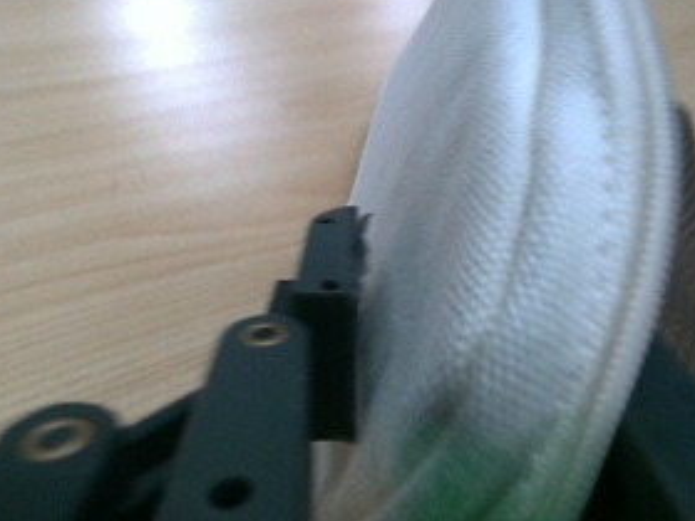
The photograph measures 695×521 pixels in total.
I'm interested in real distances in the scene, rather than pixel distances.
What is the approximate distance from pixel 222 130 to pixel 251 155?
2.1 centimetres

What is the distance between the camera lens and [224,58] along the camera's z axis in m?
0.275

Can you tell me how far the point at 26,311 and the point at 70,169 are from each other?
0.216 ft

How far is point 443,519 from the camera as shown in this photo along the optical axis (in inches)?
2.50

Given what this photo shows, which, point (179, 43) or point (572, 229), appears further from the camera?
point (179, 43)

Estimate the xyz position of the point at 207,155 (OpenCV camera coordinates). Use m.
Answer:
(-0.057, -0.043, 0.224)

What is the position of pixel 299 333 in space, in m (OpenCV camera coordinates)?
(-0.007, 0.011, 0.078)

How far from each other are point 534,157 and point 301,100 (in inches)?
8.21

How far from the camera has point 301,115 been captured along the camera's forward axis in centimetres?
24.9

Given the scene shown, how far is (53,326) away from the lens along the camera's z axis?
0.165 m

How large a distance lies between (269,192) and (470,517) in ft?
0.550

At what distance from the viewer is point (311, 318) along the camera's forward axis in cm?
8.7

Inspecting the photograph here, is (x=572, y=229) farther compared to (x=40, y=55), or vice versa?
(x=40, y=55)

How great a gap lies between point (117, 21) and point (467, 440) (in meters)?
0.301

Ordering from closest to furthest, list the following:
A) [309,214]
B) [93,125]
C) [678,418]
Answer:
[678,418] → [309,214] → [93,125]

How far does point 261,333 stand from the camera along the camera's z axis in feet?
0.263

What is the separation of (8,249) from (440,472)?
0.568ft

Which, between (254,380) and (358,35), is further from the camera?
(358,35)

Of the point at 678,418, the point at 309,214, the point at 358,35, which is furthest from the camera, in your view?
the point at 358,35

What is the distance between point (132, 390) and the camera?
6.06 inches

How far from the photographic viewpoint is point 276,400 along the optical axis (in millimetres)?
65

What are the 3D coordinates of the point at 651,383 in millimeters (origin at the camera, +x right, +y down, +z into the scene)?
(38, 15, 65)

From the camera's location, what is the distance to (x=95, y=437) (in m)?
0.063
